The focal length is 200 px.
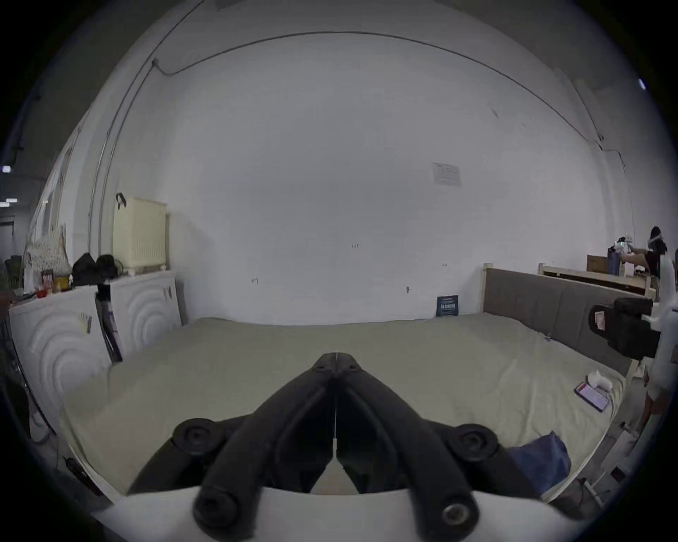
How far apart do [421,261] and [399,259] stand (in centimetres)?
15.5

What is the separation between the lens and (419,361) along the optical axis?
68.4 centimetres

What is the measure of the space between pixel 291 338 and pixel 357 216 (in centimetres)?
78.7

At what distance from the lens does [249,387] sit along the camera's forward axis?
0.529 m

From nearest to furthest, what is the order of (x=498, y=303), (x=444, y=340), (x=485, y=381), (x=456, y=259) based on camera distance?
(x=485, y=381) → (x=444, y=340) → (x=498, y=303) → (x=456, y=259)

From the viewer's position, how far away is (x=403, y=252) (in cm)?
120.3

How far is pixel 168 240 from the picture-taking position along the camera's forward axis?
1.169 meters

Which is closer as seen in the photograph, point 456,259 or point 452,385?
point 452,385

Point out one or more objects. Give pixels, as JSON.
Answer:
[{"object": "shirt", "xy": [543, 464]}, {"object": "cream basket", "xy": [138, 235]}]

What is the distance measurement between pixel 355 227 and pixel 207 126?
4.782ft

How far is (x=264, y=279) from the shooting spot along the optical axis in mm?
1206

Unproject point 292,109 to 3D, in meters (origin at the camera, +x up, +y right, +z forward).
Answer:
(1.152, -0.335, 1.094)

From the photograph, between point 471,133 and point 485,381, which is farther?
point 471,133

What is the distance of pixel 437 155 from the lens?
1136mm

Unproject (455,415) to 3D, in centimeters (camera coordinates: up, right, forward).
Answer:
(-37.6, 30.4, 37.8)

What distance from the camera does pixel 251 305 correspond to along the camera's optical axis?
47.96 inches

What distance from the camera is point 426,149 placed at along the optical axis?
1132 millimetres

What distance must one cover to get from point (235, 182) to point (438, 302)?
1.587 metres
